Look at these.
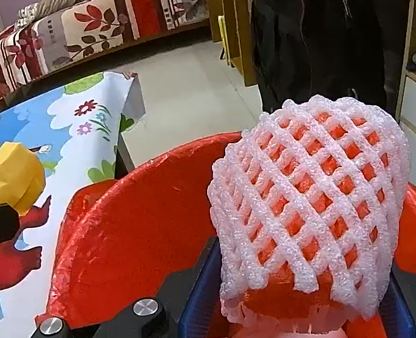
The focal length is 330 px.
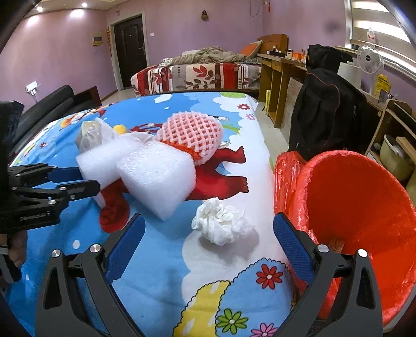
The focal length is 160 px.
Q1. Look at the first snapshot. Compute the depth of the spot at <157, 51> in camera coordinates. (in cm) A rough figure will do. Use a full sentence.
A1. The depth at the spot at <157, 51> is 237 centimetres.

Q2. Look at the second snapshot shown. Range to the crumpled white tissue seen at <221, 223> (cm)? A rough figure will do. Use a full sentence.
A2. The crumpled white tissue seen at <221, 223> lies at roughly 13 centimetres from the camera.

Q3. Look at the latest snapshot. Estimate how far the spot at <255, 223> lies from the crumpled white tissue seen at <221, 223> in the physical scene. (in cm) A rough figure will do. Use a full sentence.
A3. Taking depth into account, the crumpled white tissue seen at <221, 223> and the spot at <255, 223> are 5 centimetres apart.

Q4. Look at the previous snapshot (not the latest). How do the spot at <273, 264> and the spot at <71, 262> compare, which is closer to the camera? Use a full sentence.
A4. In the depth comparison of the spot at <273, 264> and the spot at <71, 262>, the closer one is the spot at <273, 264>.

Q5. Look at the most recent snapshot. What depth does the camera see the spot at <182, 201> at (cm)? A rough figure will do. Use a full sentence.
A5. The depth of the spot at <182, 201> is 18 centimetres.

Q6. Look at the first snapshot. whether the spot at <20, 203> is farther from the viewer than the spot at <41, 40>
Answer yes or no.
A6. no

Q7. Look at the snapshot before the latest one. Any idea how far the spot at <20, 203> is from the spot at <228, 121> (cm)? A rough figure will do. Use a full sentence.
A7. Taking depth into account, the spot at <20, 203> and the spot at <228, 121> are 137 centimetres apart.

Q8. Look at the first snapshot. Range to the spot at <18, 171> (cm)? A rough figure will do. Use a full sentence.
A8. The spot at <18, 171> lies at roughly 16 centimetres from the camera.

